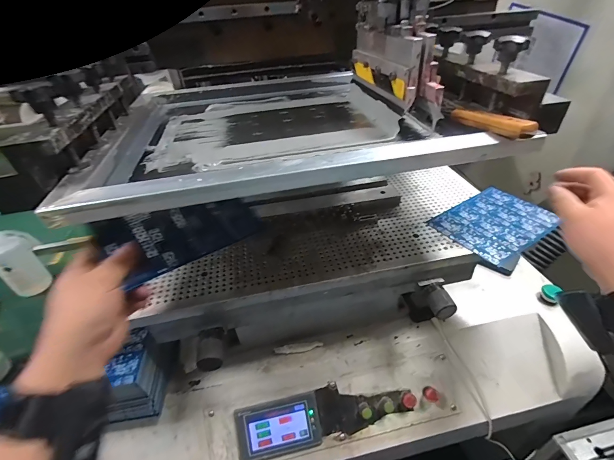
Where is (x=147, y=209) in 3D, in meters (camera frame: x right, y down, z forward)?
(-0.152, -0.020, 0.298)

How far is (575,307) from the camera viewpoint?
342 millimetres

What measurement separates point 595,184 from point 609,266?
0.333 feet

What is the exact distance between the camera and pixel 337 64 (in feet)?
2.12

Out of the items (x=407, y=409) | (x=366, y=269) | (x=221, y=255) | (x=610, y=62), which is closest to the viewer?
(x=366, y=269)

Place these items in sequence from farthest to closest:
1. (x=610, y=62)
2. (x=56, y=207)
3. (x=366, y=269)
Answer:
(x=610, y=62), (x=366, y=269), (x=56, y=207)

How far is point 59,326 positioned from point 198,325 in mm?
186

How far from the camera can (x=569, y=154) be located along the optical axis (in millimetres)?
832

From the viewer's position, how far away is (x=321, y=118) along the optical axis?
0.49 metres

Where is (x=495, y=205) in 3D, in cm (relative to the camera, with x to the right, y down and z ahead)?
(34.3, -4.5, 55.4)

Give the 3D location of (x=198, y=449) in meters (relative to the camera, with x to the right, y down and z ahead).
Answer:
(-0.179, 0.363, 0.519)

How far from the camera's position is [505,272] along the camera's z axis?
2.211 feet

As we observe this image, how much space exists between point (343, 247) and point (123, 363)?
0.37 meters

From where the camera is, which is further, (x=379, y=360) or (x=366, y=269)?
(x=379, y=360)

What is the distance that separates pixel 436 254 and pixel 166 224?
1.284 ft

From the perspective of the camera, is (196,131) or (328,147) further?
(196,131)

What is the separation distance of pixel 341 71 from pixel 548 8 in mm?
689

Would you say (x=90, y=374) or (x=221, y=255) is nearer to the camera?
(x=90, y=374)

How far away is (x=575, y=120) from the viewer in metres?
0.78

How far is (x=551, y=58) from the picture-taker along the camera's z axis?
80.0 centimetres

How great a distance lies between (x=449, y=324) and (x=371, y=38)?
512mm

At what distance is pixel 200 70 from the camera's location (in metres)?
0.63

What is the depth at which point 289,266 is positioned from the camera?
474mm
